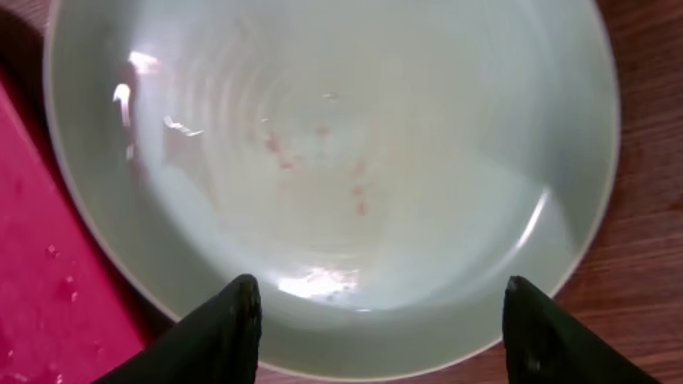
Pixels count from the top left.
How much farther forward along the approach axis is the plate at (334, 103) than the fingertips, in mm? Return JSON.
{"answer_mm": 81}
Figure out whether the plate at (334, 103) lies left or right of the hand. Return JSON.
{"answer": "left"}
